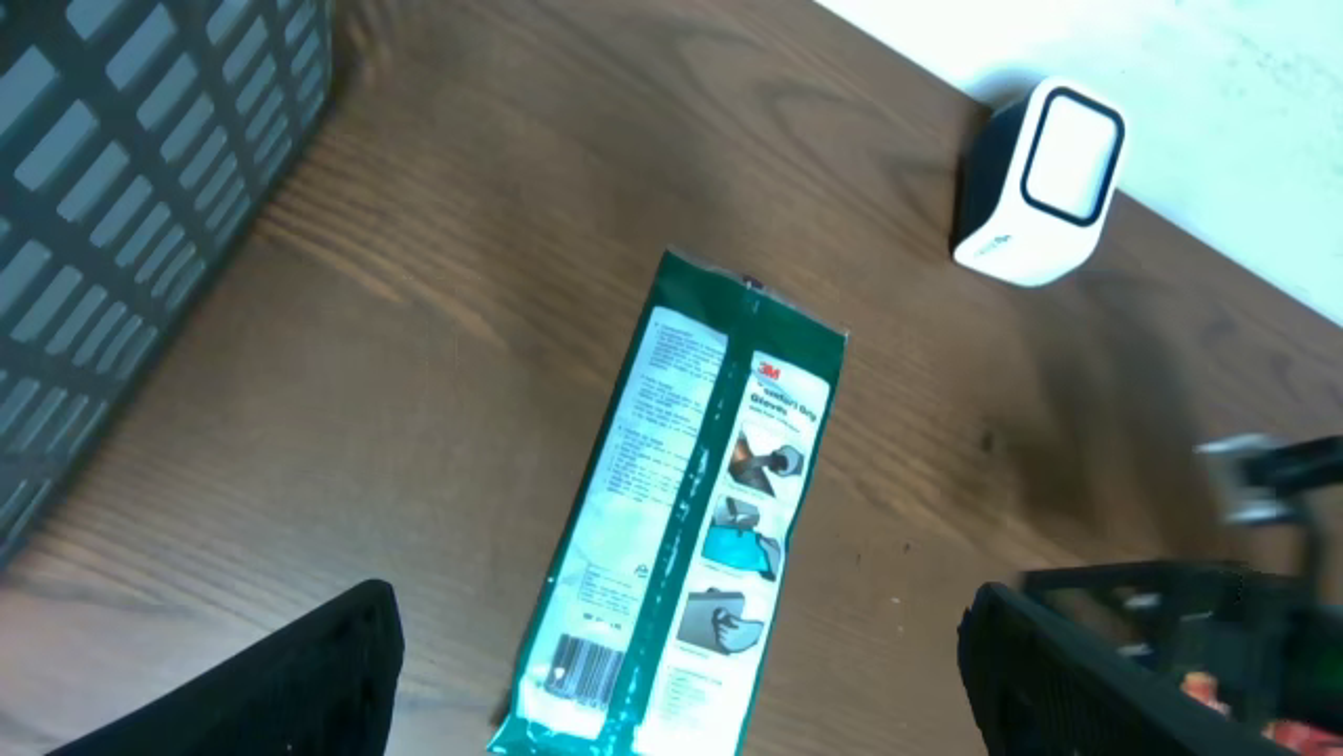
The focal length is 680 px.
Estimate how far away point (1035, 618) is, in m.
0.080
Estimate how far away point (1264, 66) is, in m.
0.462
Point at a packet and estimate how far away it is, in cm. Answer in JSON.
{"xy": [645, 643], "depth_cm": 37.2}
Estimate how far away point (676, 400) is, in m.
0.411
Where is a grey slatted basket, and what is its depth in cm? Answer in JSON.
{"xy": [164, 91], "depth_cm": 20.8}
